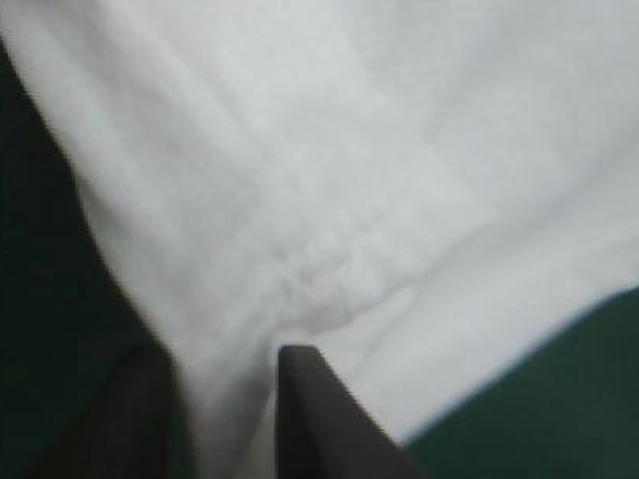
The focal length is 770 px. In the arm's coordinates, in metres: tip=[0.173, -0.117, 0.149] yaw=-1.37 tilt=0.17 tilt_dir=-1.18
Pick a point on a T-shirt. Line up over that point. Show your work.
T-shirt: at (385, 83)
Going straight down, the gripper lands at: (178, 242)
Error right in the image ≈ 0.047 m
Error up in the image ≈ 0.036 m
Image right, in the arm's axes = (cos(yaw), sin(yaw)) = (cos(-1.37), sin(-1.37)) = (0.199, -0.980)
Image up, in the arm's axes = (-sin(yaw), cos(yaw)) = (0.980, 0.199)
Move = error right × image right + error up × image up = 0.047 × (0.199, -0.980) + 0.036 × (0.980, 0.199) = (0.045, -0.039) m
Goal = tip + move = (0.173, -0.117) + (0.045, -0.039) = (0.218, -0.156) m
Length of the move = √(0.045² + (-0.039)²) = 0.060 m
Lined up before the move (within 0.02 m)? 0.060 ≥ 0.02, so no
